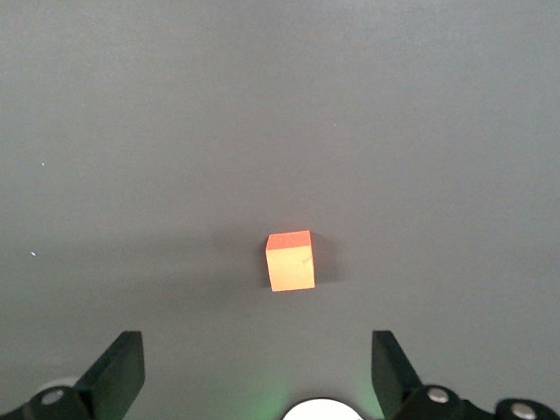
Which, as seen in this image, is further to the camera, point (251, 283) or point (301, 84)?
point (251, 283)

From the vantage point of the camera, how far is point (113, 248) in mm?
600

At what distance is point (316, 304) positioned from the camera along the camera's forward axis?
1.990 feet

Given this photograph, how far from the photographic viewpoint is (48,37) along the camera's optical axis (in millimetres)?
516

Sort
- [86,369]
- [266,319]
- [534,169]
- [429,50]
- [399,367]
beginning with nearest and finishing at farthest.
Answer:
[399,367] < [429,50] < [534,169] < [266,319] < [86,369]

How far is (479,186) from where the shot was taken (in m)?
0.541

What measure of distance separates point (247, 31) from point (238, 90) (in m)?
0.074

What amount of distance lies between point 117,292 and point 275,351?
27.2cm

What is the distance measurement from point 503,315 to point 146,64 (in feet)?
2.083

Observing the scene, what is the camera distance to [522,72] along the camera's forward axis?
496mm

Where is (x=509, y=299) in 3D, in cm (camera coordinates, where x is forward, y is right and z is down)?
(58.6, 34.4, 13.5)

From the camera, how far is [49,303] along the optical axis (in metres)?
0.636

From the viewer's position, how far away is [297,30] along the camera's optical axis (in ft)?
1.631

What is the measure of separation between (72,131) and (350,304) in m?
0.485

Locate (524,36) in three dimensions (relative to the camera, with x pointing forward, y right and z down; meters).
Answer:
(0.484, 0.305, -0.217)

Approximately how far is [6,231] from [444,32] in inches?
27.45

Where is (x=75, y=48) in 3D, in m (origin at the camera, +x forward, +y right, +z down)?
(0.519, -0.278, -0.219)

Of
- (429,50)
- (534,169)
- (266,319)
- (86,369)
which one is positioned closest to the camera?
(429,50)

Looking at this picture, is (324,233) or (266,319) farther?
(266,319)

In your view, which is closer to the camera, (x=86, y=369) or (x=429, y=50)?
(x=429, y=50)

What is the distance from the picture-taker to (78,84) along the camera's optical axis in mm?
532

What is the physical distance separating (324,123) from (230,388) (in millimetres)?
465

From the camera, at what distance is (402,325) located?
609mm
